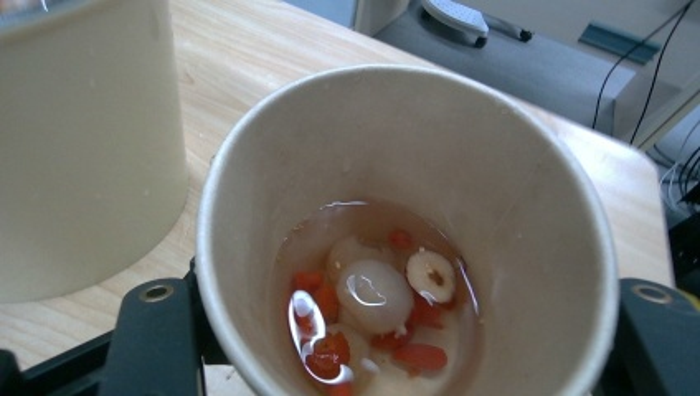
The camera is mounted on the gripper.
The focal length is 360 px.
<question>What's the distance from my viewpoint to point (453, 65)?</question>
<answer>That's 1.658 m.</answer>
<question>How far away does point (302, 32) sit from the point where this was shot?</question>
<answer>The camera is 0.384 m from point (302, 32).</answer>
<question>Guess how far point (207, 169) is from the lens.</question>
<answer>Roughly 0.241 m.</answer>
<question>Please tell me whether point (227, 51) or point (681, 96) is farther from the camera.</question>
<answer>Point (681, 96) lies farther out.</answer>
<question>Point (644, 177) is how far from the camera?</question>
<answer>It's about 0.320 m away.</answer>
<question>Estimate the distance from the camera to point (426, 37).</question>
<answer>Close to 1.800 m.</answer>
<question>Checking: how far is point (227, 51) from point (302, 32)?</question>
<answer>That's roughly 0.091 m.</answer>
<question>Give an estimate of the distance between point (453, 65) and point (681, 96).</question>
<answer>0.830 m</answer>
